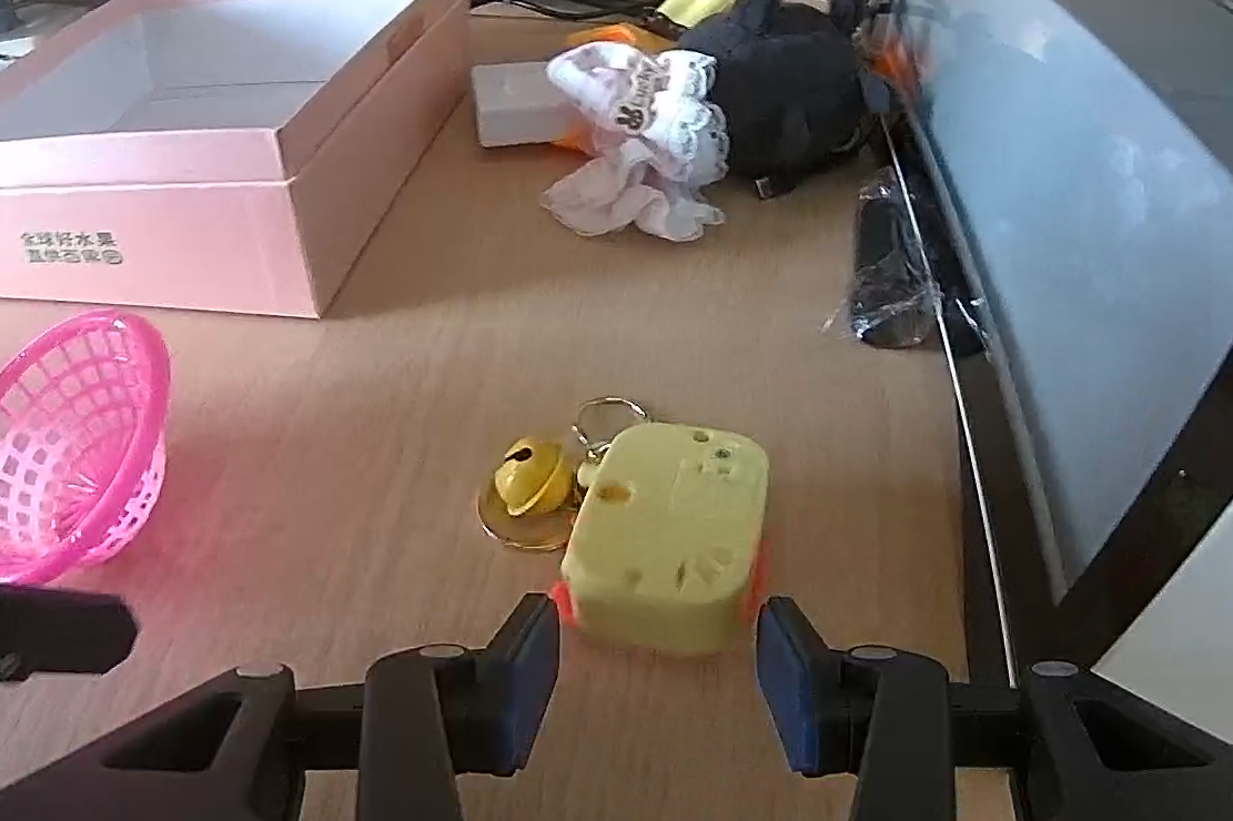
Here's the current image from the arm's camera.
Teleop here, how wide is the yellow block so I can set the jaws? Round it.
3 cm

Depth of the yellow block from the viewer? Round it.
15 cm

